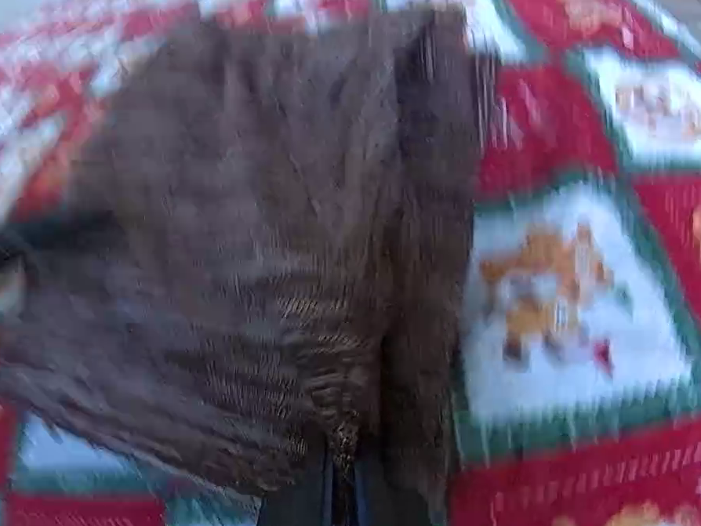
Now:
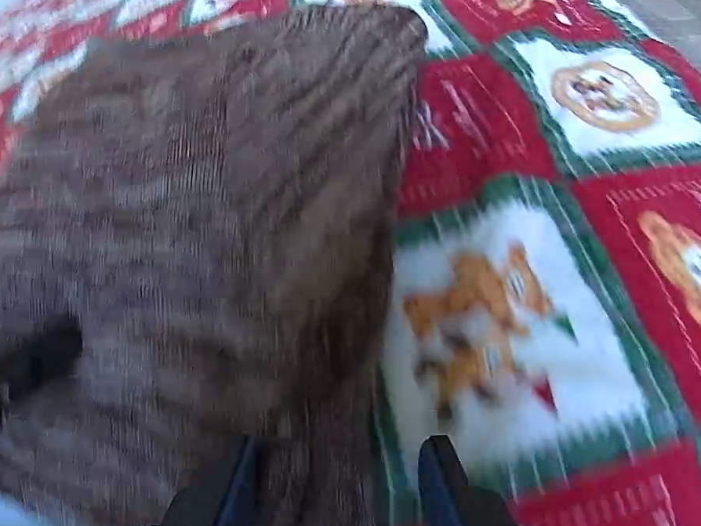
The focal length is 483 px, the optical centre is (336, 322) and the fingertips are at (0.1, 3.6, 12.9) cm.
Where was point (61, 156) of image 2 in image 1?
[143, 130]
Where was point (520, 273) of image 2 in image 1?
[586, 248]
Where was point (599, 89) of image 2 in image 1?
[658, 102]
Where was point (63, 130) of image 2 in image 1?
[146, 106]
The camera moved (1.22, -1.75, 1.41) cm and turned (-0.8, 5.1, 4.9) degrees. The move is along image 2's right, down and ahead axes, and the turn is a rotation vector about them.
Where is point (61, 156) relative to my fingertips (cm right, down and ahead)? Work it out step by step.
In image 1: (143, 130)
Lens distortion: too large to triangulate
Depth ≈ 17.9 cm
Right of the camera ≈ -12.1 cm
Down from the camera ≈ -7.3 cm
Offset = (right, down, depth) - fingertips = (-12.1, -7.3, 17.9) - (0.1, 3.6, 12.9) = (-12.2, -10.9, 5.0) cm
Between the fingers? no
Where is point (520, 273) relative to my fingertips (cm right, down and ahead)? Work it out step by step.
In image 1: (586, 248)
Lens distortion: too large to triangulate
Depth ≈ 13.7 cm
Right of the camera ≈ 5.5 cm
Down from the camera ≈ -1.5 cm
Offset = (right, down, depth) - fingertips = (5.5, -1.5, 13.7) - (0.1, 3.6, 12.9) = (5.4, -5.1, 0.8) cm
Between the fingers? no
